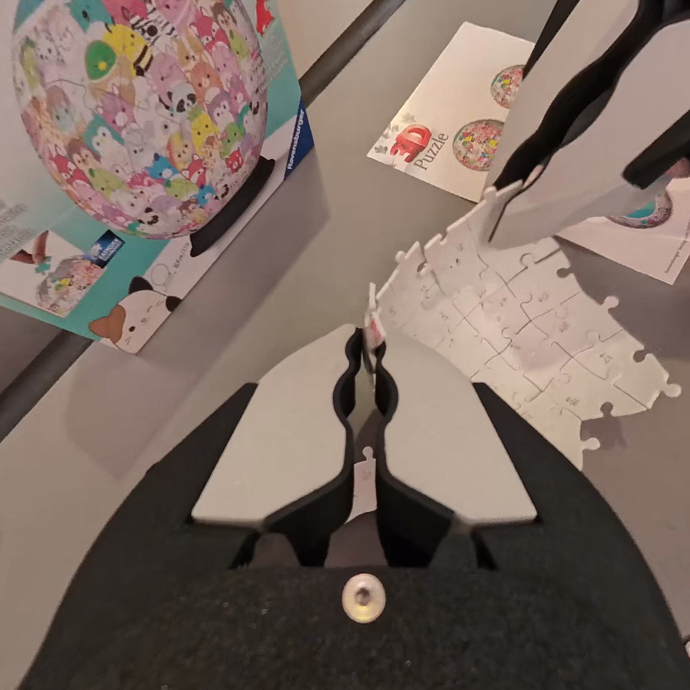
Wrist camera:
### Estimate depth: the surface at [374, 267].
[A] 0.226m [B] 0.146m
A

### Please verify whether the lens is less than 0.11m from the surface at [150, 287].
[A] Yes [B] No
B

